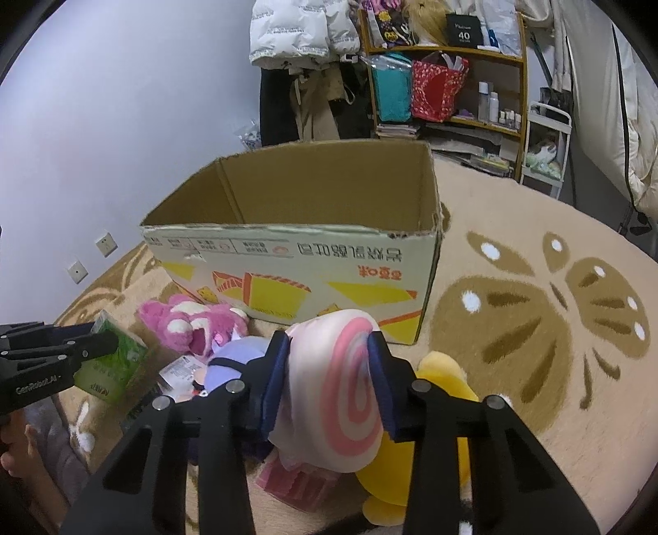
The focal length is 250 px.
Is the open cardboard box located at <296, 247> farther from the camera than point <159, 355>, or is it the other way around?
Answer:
point <159, 355>
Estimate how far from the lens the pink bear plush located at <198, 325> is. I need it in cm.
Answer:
17.3cm
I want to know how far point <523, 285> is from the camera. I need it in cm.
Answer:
20.4cm
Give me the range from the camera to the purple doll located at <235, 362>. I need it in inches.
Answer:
5.6in
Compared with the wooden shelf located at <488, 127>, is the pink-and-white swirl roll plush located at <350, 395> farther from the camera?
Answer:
no
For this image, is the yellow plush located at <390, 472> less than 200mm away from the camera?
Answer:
yes
